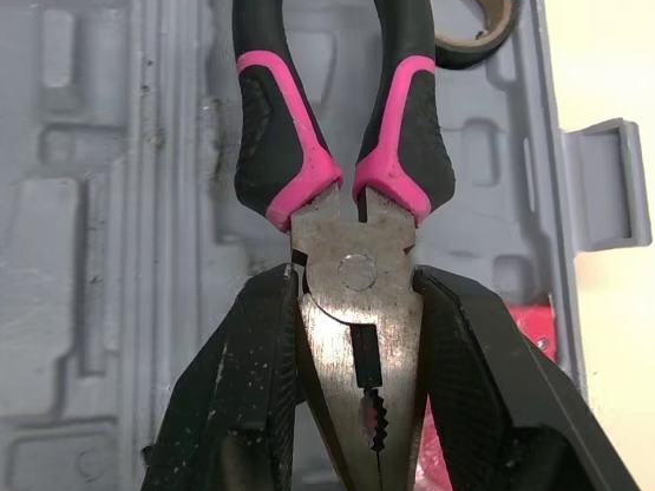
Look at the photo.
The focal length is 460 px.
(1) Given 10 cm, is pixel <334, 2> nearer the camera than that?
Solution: No.
